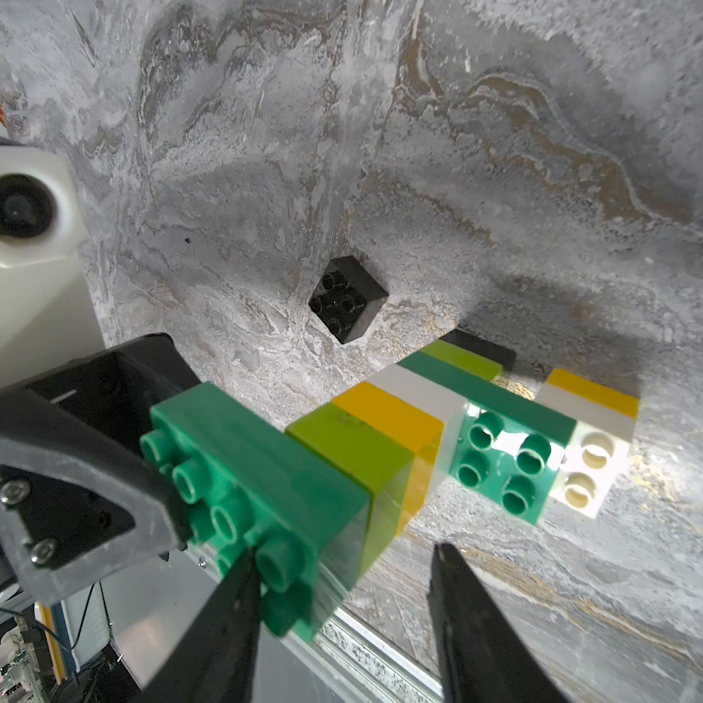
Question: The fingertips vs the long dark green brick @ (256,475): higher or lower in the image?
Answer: lower

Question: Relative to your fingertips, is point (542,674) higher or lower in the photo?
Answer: lower

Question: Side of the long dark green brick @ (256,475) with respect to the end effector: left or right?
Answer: left

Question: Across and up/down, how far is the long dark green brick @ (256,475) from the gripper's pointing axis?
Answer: left by 0.023 m / up by 0.020 m

